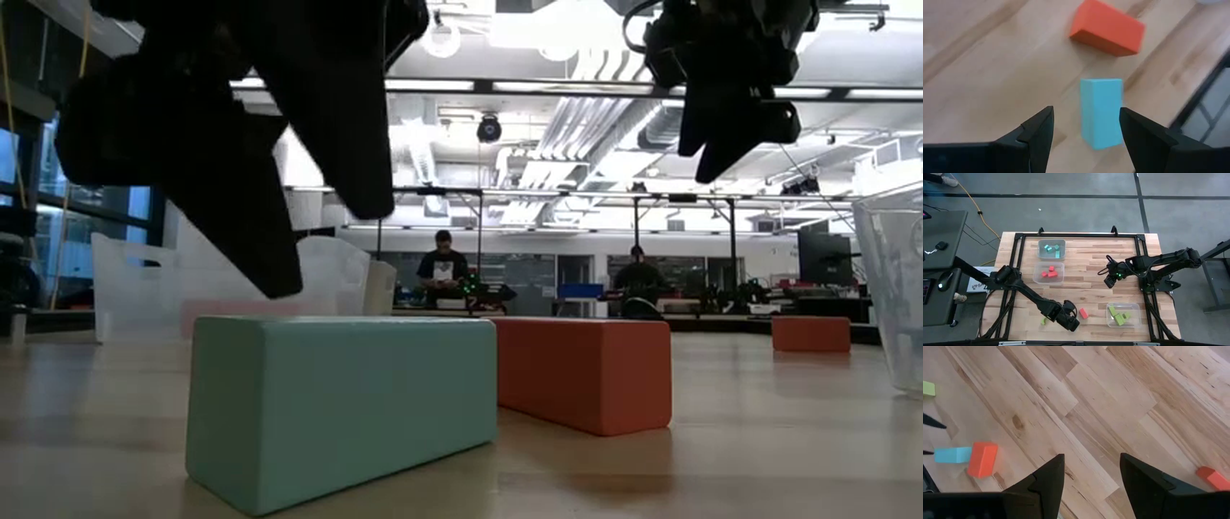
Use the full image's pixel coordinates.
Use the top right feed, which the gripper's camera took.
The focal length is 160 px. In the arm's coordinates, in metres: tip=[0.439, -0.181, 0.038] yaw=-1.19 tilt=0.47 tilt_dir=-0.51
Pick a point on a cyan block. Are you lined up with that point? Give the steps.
Cyan block: at (1101, 111)
Spot straight below the gripper: (1069, 104)
Gap right in the image ≈ 0.019 m
Gap up in the image ≈ -0.003 m
Image right, in the arm's axes = (cos(yaw), sin(yaw)) = (cos(-1.19), sin(-1.19)) = (0.372, -0.928)
Image up, in the arm's axes = (-sin(yaw), cos(yaw)) = (0.928, 0.372)
Move = gap right · image right + gap up · image up = 0.019 · (0.372, -0.928) + (-0.003) · (0.928, 0.372) = (0.004, -0.019) m
New position = tip + move = (0.439, -0.181) + (0.004, -0.019) = (0.443, -0.200) m
Distance to move = √(0.004² + (-0.019)²) = 0.019 m
Lined up (within 0.02 m)? 0.019 < 0.02, so yes
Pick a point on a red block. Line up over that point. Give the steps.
Red block: at (1107, 27)
Spot straight below the gripper: (1069, 104)
Gap right in the image ≈ 0.023 m
Gap up in the image ≈ 0.068 m
Image right, in the arm's axes = (cos(yaw), sin(yaw)) = (cos(-1.19), sin(-1.19)) = (0.372, -0.928)
Image up, in the arm's axes = (-sin(yaw), cos(yaw)) = (0.928, 0.372)
Move = gap right · image right + gap up · image up = 0.023 · (0.372, -0.928) + 0.068 · (0.928, 0.372) = (0.072, 0.004) m
New position = tip + move = (0.439, -0.181) + (0.072, 0.004) = (0.511, -0.177) m
Distance to move = √(0.072² + 0.004²) = 0.072 m
Lined up already (within 0.02 m)? 0.072 ≥ 0.02, so no
